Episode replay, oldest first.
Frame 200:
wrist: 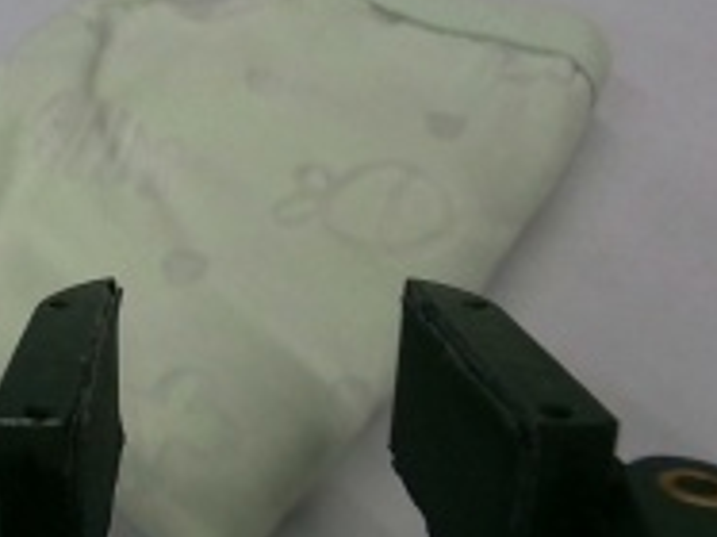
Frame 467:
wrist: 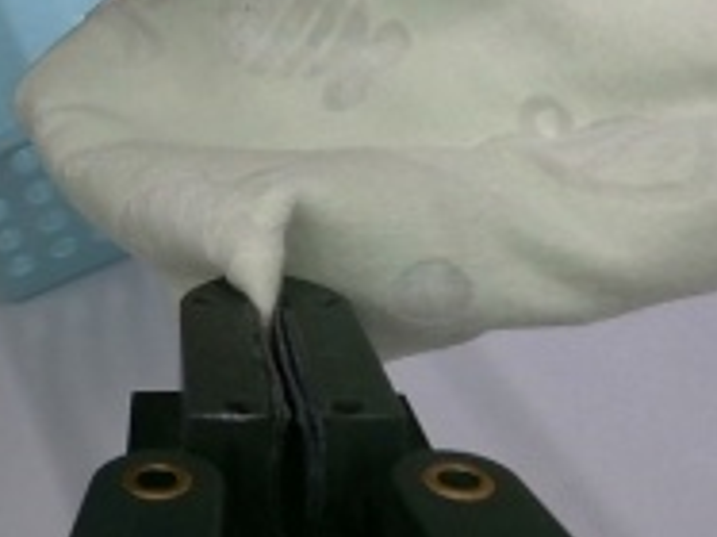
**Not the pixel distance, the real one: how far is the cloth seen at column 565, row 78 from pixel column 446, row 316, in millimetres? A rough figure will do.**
32mm

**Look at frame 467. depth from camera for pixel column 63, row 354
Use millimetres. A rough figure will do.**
263mm

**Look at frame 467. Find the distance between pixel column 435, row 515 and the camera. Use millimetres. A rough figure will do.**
65mm

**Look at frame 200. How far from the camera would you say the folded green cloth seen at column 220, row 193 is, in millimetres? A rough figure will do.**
164mm

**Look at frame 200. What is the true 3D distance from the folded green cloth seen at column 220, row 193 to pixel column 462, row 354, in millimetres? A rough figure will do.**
90mm

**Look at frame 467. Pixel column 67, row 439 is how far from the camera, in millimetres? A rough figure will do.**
248mm

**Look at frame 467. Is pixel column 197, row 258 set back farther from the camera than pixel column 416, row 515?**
yes

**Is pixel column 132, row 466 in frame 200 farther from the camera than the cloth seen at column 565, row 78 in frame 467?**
yes

